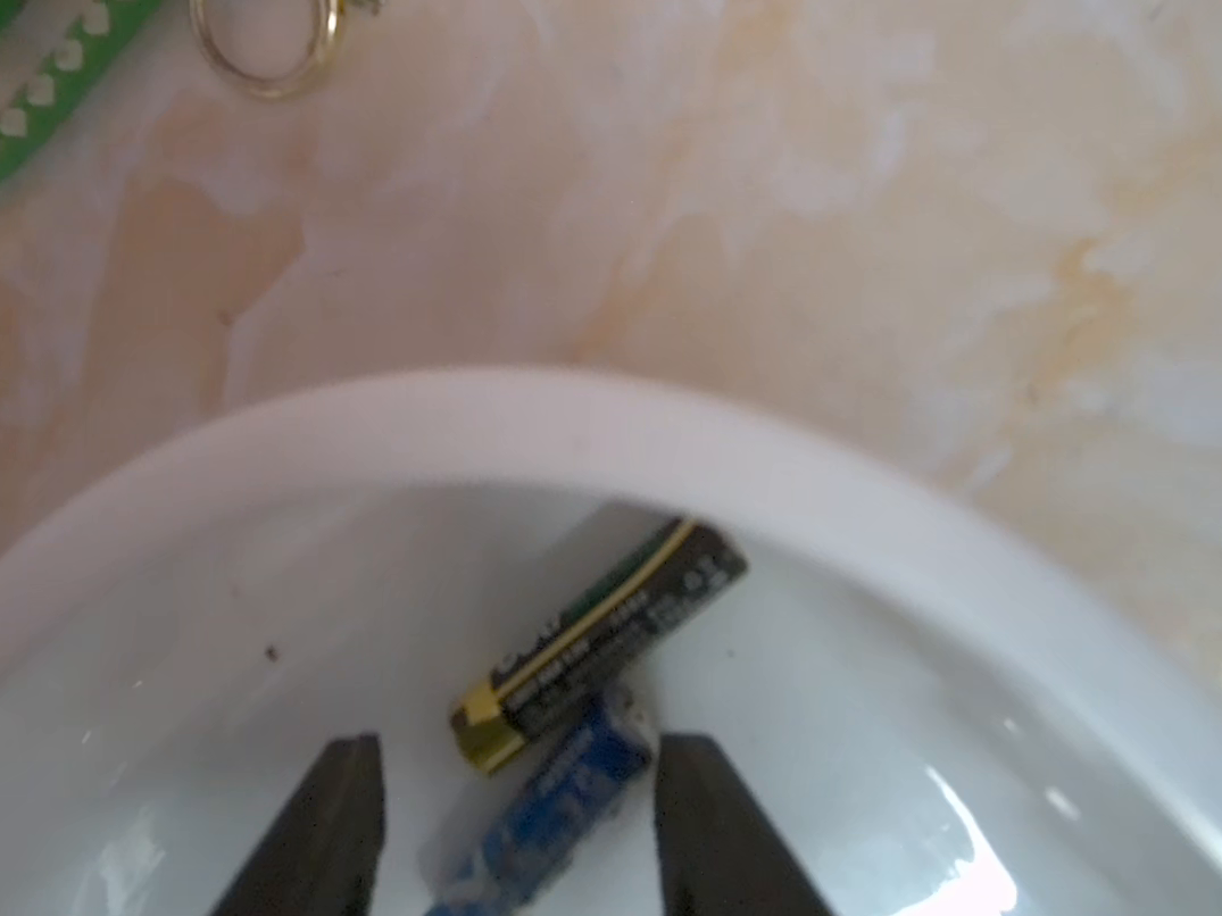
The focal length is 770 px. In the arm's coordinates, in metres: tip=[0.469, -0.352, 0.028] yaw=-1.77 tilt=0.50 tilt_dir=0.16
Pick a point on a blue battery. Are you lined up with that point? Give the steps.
Blue battery: pixel (532, 840)
Where the gripper would land: (519, 752)
Offset right in the picture ≈ 0.001 m
Offset up in the picture ≈ -0.011 m
Picture right, in the arm's axes = (cos(yaw), sin(yaw)) = (cos(-1.77), sin(-1.77)) = (-0.198, -0.980)
Picture up, in the arm's axes = (-sin(yaw), cos(yaw)) = (0.980, -0.198)
Move = offset right × picture right + offset up × picture up = 0.001 × (-0.198, -0.980) + (-0.011) × (0.980, -0.198) = (-0.011, 0.001) m
Target = tip + move = (0.469, -0.352) + (-0.011, 0.001) = (0.458, -0.351) m
Distance to move = √((-0.011)² + 0.001²) = 0.011 m
Lined up (within 0.02 m)? 0.011 < 0.02, so yes
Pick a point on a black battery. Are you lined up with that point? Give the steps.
Black battery: pixel (603, 651)
Where the gripper would land: (519, 752)
Offset right in the picture ≈ 0.011 m
Offset up in the picture ≈ 0.013 m
Picture right, in the arm's axes = (cos(yaw), sin(yaw)) = (cos(-1.77), sin(-1.77)) = (-0.198, -0.980)
Picture up, in the arm's axes = (-sin(yaw), cos(yaw)) = (0.980, -0.198)
Move = offset right × picture right + offset up × picture up = 0.011 × (-0.198, -0.980) + 0.013 × (0.980, -0.198) = (0.011, -0.013) m
Target = tip + move = (0.469, -0.352) + (0.011, -0.013) = (0.480, -0.365) m
Distance to move = √(0.011² + (-0.013)²) = 0.017 m
Lined up (within 0.02 m)? 0.017 < 0.02, so yes
